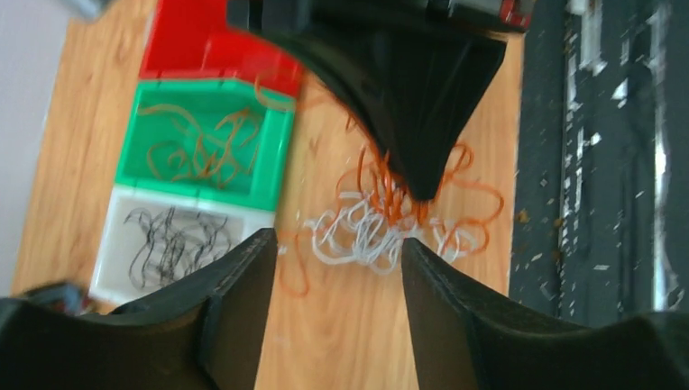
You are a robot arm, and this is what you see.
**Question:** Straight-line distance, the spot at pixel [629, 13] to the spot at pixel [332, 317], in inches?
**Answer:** 14.9 in

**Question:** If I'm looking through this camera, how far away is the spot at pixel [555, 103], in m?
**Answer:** 0.342 m

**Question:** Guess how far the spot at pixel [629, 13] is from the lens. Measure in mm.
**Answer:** 327 mm

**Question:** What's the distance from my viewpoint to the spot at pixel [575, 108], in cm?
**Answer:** 33.4 cm

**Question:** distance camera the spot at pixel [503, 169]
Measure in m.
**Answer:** 0.348 m

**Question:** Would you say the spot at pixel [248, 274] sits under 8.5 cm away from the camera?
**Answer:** no

